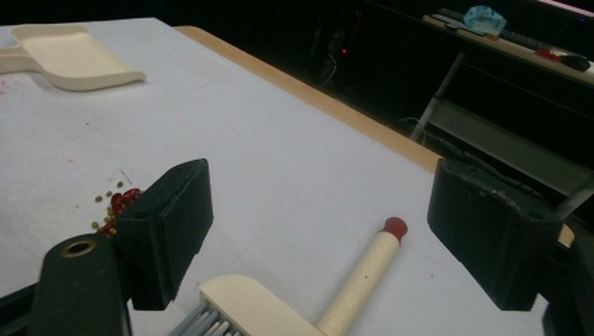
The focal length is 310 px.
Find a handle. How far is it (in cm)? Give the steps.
Location: (339, 317)
Edges: (353, 271), (374, 285)
Apparent span = √((374 - 353)² + (285 - 271)²) = 25 px
Real span ≈ 1.9 cm
Depth = focal length · real span / apparent span = 310 · 1.9 / 25 = 23.6 cm
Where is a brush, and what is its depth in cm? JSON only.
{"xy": [241, 311], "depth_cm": 18.8}
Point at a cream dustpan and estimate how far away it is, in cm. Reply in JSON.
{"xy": [56, 51], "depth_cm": 42.1}
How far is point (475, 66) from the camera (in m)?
1.403
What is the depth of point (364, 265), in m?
0.246
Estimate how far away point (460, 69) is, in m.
1.451
